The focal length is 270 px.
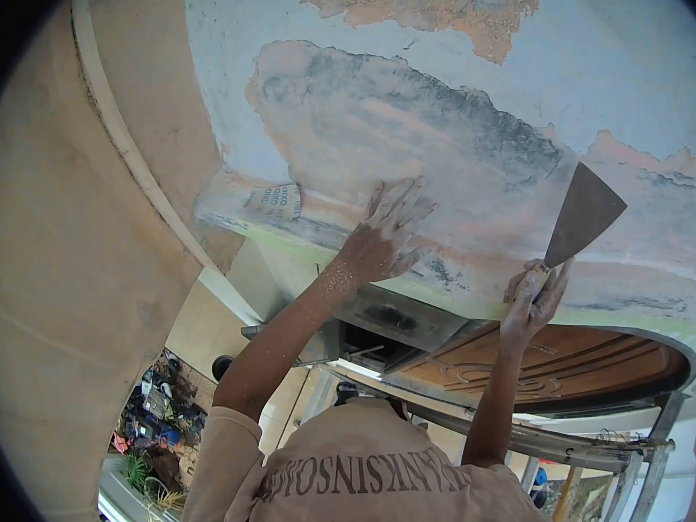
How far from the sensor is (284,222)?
423 mm

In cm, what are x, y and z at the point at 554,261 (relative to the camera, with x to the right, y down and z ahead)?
(22.9, -0.2, 23.3)

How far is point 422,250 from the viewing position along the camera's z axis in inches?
13.69

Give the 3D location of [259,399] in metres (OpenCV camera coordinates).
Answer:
(-0.114, 0.170, 0.289)

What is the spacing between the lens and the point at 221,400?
0.263 meters

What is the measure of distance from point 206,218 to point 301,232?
0.198m

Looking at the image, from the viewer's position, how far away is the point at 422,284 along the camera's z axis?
15.20 inches

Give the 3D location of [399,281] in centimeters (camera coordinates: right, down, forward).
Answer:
(7.6, 3.0, 38.9)

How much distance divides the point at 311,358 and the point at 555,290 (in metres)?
2.592

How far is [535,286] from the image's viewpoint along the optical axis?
252mm

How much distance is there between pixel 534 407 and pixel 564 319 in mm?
2566

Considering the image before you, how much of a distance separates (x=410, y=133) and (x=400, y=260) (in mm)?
166

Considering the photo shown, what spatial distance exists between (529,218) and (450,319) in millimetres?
443

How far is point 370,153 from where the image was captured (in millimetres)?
330

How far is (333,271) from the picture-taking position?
36.1cm

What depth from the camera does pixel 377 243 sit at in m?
0.344

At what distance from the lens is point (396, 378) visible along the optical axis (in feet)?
7.729
